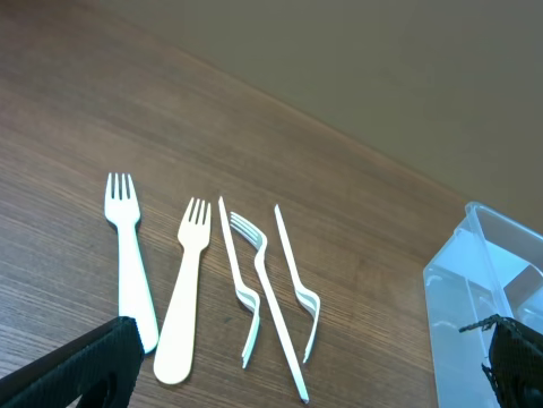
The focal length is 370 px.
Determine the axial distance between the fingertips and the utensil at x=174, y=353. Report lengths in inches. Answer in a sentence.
Depth-wise, along the approach, the utensil at x=174, y=353 lies in front of the fingers by 3.8 in.
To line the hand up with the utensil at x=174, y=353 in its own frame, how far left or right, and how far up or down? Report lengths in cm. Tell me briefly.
Go 9.1 cm to the left and 11.5 cm down.
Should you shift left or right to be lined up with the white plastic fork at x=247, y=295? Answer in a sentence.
With respect to the fingers, the white plastic fork at x=247, y=295 is located on the left.
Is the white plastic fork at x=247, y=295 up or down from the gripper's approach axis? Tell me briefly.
You'd move down.
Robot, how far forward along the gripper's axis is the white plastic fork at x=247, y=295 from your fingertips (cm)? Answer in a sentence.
Ignoring sideways offset, the white plastic fork at x=247, y=295 is ahead of the fingertips along the gripper's pointing direction by 15.7 cm.
